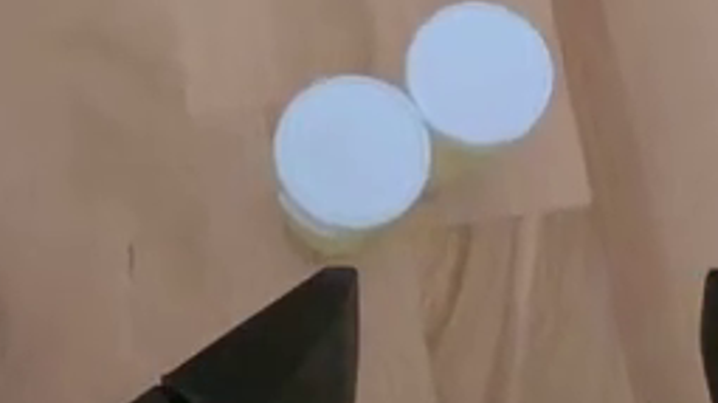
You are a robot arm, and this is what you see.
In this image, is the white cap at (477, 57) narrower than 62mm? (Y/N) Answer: Y
